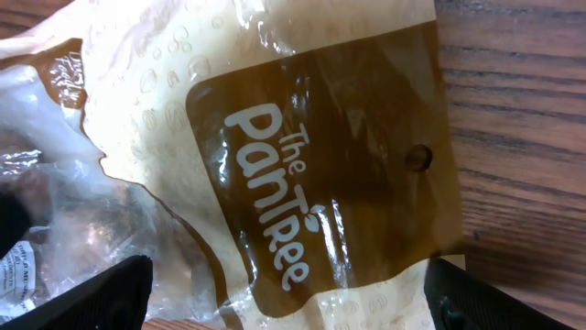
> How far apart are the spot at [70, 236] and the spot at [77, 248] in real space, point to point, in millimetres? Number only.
5
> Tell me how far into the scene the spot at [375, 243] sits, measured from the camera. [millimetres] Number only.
87
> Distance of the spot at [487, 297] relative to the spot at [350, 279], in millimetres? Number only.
36
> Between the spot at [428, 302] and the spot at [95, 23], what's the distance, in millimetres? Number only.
135
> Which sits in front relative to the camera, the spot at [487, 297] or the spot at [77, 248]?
spot at [487, 297]
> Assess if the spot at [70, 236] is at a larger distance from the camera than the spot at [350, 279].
Yes
